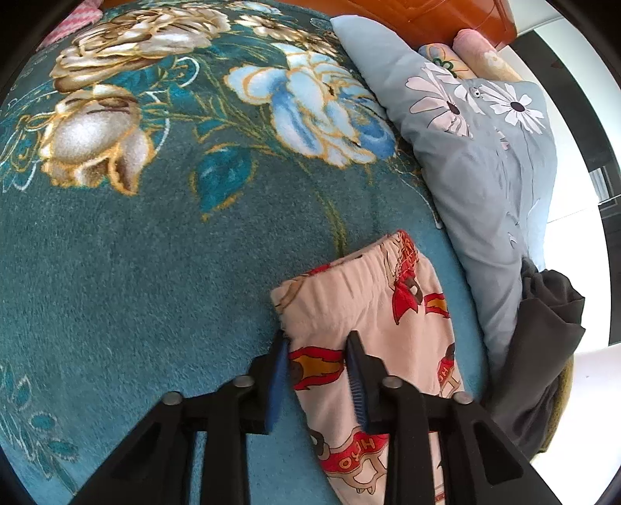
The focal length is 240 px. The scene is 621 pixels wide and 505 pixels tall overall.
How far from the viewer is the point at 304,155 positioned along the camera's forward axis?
6.44 inches

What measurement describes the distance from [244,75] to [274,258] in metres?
0.17

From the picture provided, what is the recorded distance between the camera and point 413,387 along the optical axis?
70mm

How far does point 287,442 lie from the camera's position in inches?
4.29

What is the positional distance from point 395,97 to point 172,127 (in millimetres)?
242

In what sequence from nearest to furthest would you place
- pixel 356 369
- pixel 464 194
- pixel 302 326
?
pixel 356 369, pixel 302 326, pixel 464 194

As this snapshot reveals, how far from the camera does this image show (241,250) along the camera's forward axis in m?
0.12

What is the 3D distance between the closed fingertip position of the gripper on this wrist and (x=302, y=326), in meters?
0.02

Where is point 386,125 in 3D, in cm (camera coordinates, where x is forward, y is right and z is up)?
(24.0, 8.8, 17.8)

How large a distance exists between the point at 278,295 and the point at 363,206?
0.10 metres

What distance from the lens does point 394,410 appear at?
0.06m

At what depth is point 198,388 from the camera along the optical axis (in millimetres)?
95

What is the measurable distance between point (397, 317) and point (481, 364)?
20.9 centimetres

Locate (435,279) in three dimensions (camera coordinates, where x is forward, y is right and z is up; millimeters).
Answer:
(172, 97, -6)

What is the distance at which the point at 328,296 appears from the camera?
0.383 ft

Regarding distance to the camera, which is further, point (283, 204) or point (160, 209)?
point (283, 204)

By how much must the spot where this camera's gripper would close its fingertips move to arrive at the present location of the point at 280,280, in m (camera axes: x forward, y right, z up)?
(0.000, -0.018, 0.030)

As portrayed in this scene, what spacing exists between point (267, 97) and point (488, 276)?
28.6cm

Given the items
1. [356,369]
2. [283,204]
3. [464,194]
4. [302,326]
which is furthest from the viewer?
[464,194]

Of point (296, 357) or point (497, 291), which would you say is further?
point (497, 291)

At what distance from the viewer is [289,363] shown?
0.11 m

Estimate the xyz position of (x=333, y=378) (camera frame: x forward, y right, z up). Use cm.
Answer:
(11.1, 1.0, -5.3)

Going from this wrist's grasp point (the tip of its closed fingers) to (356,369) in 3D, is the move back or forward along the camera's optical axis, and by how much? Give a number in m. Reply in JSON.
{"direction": "back", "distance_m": 0.041}

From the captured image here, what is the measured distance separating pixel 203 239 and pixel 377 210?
0.14m

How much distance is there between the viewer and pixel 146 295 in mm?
92

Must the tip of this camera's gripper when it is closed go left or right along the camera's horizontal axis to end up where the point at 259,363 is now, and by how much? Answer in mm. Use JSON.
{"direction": "left", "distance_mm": 21}

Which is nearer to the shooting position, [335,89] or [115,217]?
[115,217]
